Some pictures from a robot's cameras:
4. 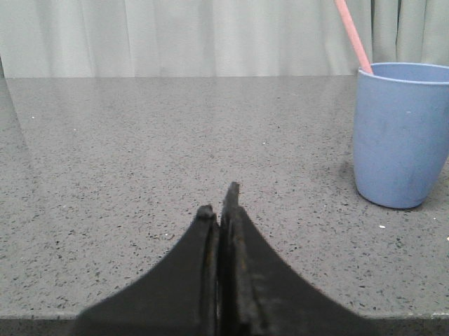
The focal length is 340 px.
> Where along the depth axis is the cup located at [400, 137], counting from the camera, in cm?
25.0 centimetres
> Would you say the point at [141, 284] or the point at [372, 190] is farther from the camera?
the point at [372, 190]
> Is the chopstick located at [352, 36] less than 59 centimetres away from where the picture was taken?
yes
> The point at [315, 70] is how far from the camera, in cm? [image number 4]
76.6 centimetres
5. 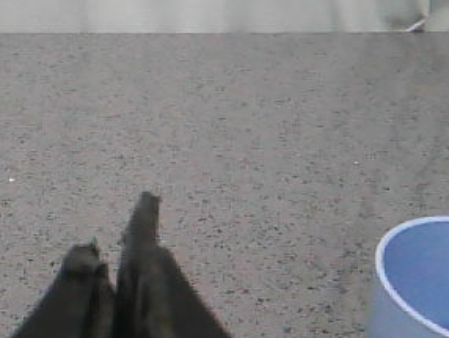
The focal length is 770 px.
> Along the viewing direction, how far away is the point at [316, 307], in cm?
44.0 centimetres
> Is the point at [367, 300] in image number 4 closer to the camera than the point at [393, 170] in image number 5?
yes
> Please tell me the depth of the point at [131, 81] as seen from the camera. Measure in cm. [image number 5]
67.0 centimetres
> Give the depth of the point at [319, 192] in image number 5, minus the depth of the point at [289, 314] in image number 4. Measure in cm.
47.7 centimetres
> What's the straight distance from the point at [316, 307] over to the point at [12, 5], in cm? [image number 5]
46.0 centimetres
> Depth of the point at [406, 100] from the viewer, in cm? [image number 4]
23.6 centimetres
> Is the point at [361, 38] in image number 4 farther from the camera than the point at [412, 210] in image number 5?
yes
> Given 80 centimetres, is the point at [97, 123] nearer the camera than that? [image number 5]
yes
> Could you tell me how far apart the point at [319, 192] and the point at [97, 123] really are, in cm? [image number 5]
18.4 centimetres
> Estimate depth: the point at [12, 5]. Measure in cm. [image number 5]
73.7 centimetres
